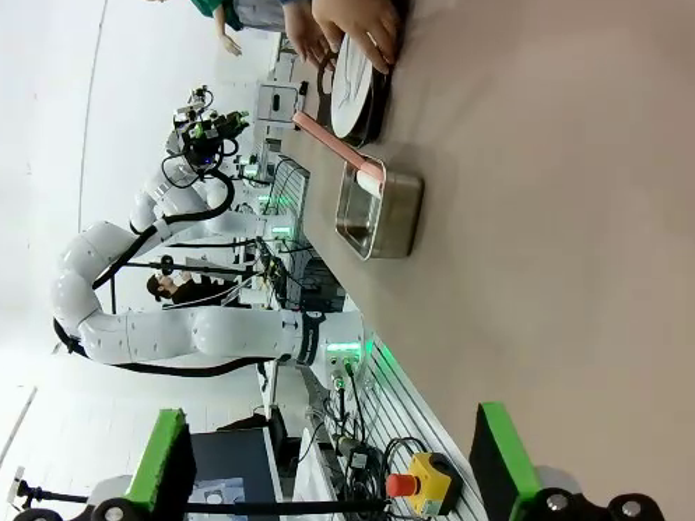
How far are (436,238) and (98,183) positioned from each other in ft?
11.948

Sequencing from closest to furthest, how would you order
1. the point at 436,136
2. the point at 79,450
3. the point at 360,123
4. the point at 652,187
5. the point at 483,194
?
the point at 652,187, the point at 483,194, the point at 436,136, the point at 360,123, the point at 79,450

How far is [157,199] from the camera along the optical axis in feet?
3.939

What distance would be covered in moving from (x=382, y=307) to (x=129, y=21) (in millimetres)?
3639

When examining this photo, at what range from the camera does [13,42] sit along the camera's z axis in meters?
3.048

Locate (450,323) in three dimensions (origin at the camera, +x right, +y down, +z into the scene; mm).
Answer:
(109, 66, 525)

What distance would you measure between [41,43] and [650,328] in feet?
13.628

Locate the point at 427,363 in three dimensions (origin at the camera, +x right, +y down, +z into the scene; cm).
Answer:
(9.1, 11.7, 56.4)

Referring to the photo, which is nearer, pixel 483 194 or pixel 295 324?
pixel 483 194

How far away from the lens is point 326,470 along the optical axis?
1219 millimetres

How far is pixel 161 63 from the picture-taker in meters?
3.492

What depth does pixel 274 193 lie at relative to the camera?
301.1 centimetres

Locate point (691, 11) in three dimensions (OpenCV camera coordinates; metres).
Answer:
(0.221, -0.163, 0.247)

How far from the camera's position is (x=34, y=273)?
3514mm

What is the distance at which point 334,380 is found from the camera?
1138mm

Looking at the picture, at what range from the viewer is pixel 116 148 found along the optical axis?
3552 millimetres

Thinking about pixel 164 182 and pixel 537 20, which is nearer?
pixel 537 20

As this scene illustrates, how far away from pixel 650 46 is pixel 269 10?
305.3 cm

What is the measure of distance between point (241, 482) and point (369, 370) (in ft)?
1.740

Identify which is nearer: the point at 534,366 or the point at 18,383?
the point at 534,366

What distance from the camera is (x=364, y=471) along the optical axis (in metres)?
1.050

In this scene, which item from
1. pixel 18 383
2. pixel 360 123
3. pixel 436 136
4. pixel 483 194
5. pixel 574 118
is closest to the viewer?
pixel 574 118

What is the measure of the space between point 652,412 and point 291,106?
269.6 centimetres
